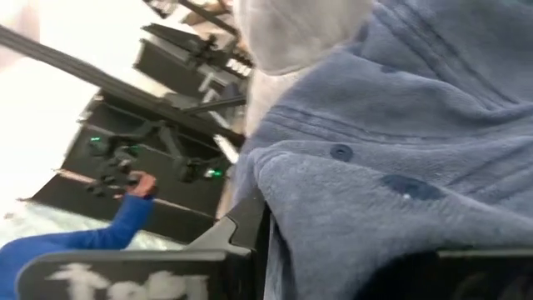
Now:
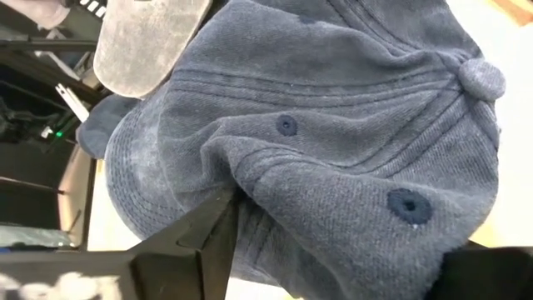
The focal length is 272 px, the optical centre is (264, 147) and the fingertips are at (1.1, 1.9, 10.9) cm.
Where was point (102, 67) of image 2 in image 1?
[249, 116]
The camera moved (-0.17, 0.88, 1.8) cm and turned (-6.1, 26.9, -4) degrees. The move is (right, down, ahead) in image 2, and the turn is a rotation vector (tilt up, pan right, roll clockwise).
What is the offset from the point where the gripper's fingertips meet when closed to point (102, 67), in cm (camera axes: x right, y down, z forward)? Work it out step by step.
In image 1: (249, 116)
Lens distortion: small
Corrected for the turn = (249, 116) rotated by (6.1, -26.9, 4) degrees = (109, 72)
Parallax in x = 109 - 102 = 7 px, too small to triangulate
Depth by eye ≈ 22.6 cm
Right of the camera ≈ -13.7 cm
Down from the camera ≈ -6.8 cm
From the fingertips = (right, down, depth) - fingertips = (-13.7, -6.8, 22.6) - (1.1, 1.9, 10.9) = (-14.8, -8.7, 11.7) cm
Between the fingers? no
